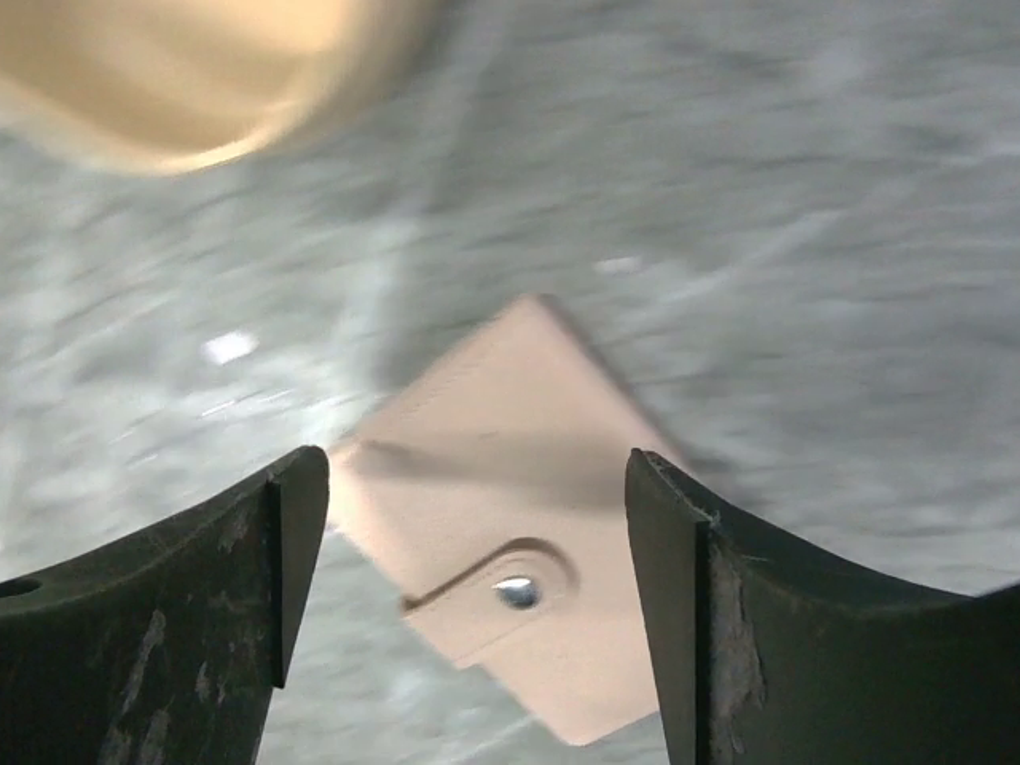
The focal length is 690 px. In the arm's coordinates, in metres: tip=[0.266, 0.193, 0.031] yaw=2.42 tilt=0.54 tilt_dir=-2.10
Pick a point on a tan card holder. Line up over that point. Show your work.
Tan card holder: at (517, 544)
Going straight down, the gripper lands at: (490, 421)
Offset right in the image: about 0.007 m
Offset up in the image: about -0.032 m
Image right, in the arm's axes = (cos(yaw), sin(yaw)) = (cos(2.42), sin(2.42)) = (-0.751, 0.661)
Image up, in the arm's axes = (-sin(yaw), cos(yaw)) = (-0.661, -0.751)
Move = offset right * image right + offset up * image up = 0.007 * (-0.751, 0.661) + (-0.032) * (-0.661, -0.751) = (0.016, 0.029) m
Target = tip + move = (0.266, 0.193) + (0.016, 0.029) = (0.282, 0.222) m
Length of the move = sqrt(0.016^2 + 0.029^2) = 0.033 m
Lined up to begin with (within 0.02 m)? 0.033 >= 0.02, so no
